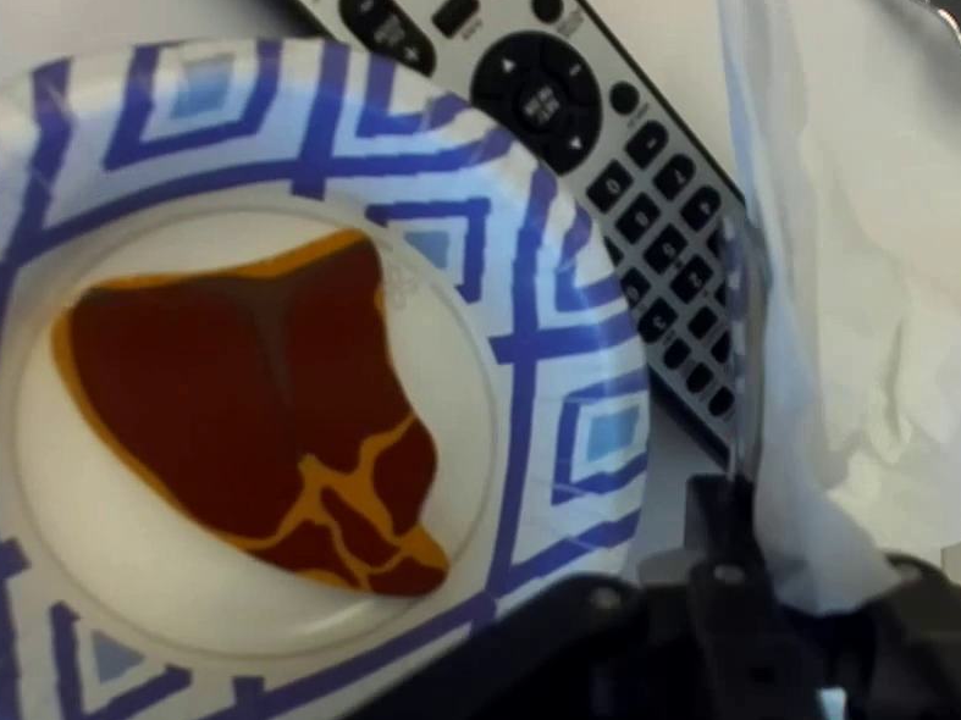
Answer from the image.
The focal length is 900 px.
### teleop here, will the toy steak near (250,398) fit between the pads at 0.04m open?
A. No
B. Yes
A

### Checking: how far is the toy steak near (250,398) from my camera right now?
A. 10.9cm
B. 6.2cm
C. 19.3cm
C

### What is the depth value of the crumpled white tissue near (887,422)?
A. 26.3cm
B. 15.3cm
B

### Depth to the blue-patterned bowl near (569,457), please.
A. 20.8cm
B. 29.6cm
A

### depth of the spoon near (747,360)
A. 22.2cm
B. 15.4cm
B

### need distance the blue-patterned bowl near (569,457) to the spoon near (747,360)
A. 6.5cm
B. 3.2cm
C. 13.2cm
A

